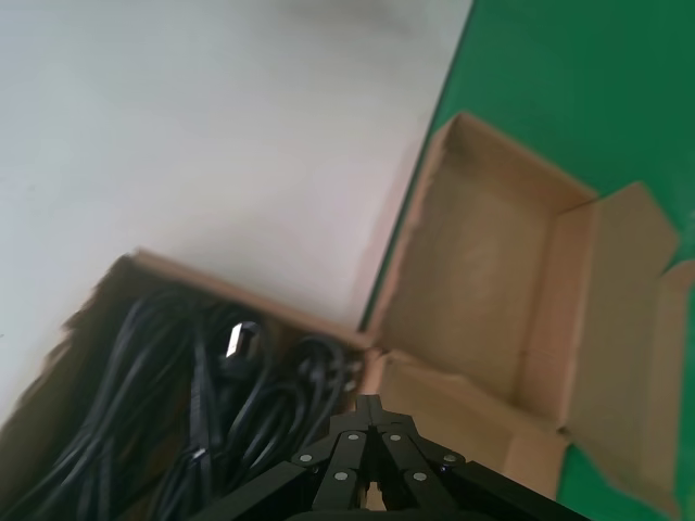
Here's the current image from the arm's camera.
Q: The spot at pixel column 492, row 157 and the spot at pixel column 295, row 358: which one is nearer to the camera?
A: The spot at pixel column 295, row 358.
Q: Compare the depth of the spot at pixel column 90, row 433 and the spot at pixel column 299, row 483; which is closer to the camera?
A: The spot at pixel column 299, row 483.
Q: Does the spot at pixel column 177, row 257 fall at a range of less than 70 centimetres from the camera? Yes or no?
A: Yes.
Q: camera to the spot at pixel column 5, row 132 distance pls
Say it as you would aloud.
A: Thirty-one centimetres.
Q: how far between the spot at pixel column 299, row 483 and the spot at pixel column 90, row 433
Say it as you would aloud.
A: Twenty-three centimetres.
